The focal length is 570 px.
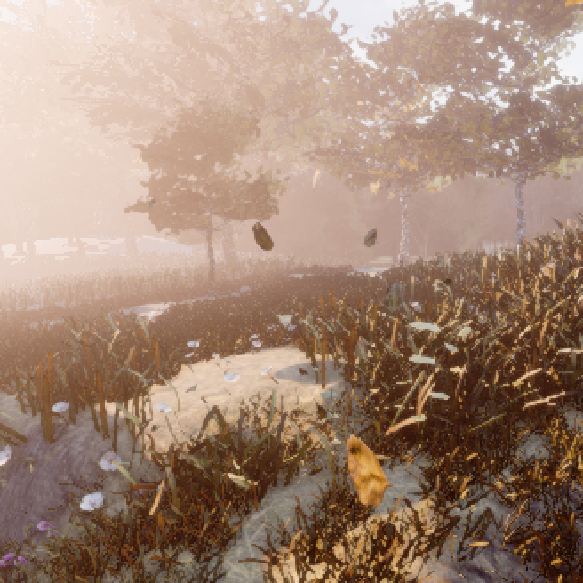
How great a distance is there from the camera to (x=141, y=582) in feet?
19.0

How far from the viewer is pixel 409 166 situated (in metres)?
41.1

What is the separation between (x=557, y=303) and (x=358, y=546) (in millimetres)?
8007

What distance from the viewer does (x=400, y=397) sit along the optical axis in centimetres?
901

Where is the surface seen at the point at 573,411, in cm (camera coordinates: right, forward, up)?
(453, 871, -191)

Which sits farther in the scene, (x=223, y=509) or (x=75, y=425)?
(x=75, y=425)

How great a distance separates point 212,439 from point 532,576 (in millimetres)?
4267

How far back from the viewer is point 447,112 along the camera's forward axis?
38226 mm

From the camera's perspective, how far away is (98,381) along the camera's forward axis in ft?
26.6

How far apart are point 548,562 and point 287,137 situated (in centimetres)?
4170

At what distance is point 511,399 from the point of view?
8729 millimetres

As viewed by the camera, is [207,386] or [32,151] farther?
[32,151]

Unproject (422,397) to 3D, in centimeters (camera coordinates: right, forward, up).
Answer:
(202, 850, -159)

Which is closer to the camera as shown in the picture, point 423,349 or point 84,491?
point 84,491

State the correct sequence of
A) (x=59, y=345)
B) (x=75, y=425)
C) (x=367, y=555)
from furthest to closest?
(x=59, y=345) → (x=75, y=425) → (x=367, y=555)

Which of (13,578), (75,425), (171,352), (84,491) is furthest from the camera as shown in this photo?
(171,352)

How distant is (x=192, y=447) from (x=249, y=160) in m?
62.6

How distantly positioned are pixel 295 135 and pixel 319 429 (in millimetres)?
36336

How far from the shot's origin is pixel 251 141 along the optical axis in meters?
27.8

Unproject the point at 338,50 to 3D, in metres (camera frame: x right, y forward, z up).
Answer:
(3.51, 39.78, 17.16)

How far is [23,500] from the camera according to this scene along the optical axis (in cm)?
777

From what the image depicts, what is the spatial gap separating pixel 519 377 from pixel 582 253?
637cm

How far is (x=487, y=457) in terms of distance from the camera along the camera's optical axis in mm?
6853
